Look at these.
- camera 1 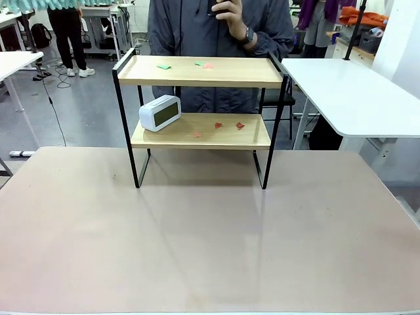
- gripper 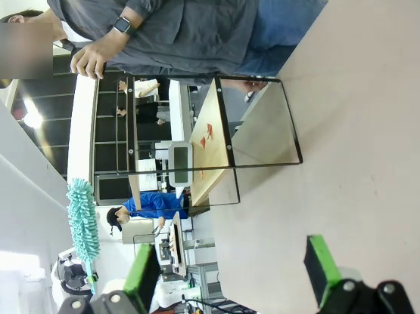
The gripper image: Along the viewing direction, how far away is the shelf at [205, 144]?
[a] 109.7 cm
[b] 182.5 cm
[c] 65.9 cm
[c] 65.9 cm
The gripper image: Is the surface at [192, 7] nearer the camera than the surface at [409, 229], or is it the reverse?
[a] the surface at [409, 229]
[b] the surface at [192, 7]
[a] the surface at [409, 229]
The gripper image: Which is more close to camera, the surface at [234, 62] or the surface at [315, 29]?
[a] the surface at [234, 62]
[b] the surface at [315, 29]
[b] the surface at [315, 29]
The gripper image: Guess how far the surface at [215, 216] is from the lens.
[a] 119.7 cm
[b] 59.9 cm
[a] 119.7 cm
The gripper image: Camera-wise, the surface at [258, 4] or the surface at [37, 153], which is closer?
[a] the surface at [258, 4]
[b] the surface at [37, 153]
[a] the surface at [258, 4]
